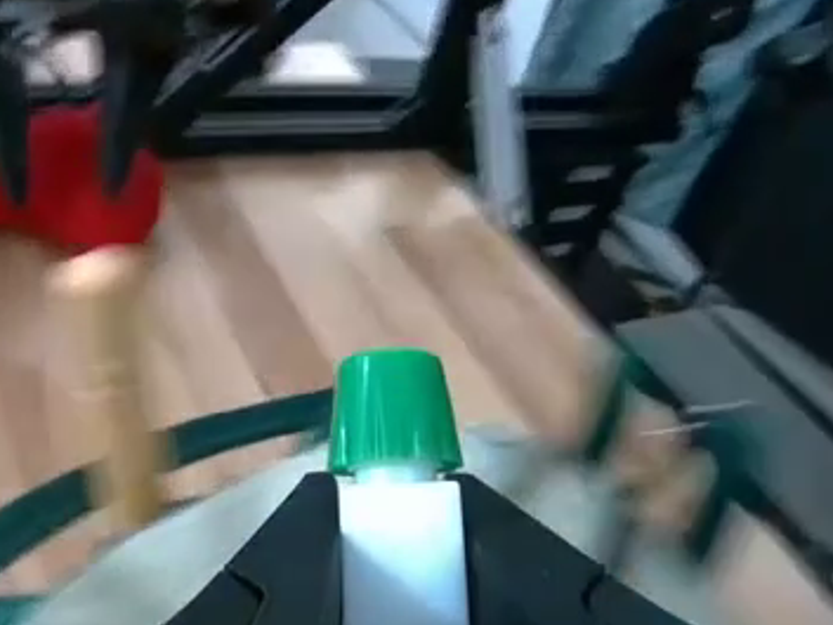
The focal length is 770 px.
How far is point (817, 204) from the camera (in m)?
2.23
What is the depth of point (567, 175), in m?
0.71
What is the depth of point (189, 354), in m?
0.40
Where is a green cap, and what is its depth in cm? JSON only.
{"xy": [390, 413], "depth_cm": 9.8}
